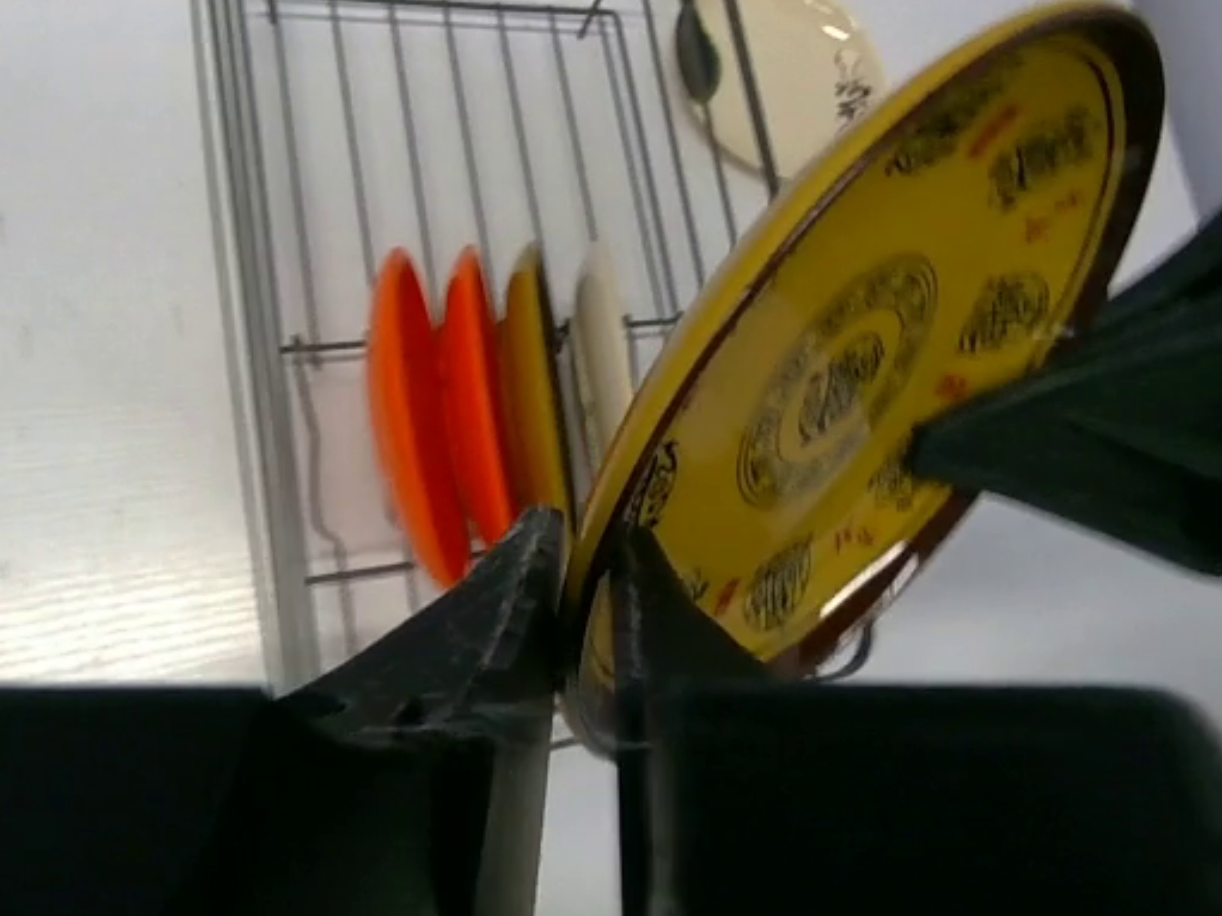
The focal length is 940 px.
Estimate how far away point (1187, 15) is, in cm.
76.2
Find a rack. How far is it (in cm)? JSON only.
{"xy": [436, 77], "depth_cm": 51.8}
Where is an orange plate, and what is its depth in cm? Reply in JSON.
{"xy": [402, 347], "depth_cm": 33.8}
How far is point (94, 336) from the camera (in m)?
0.427
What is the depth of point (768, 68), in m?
0.599
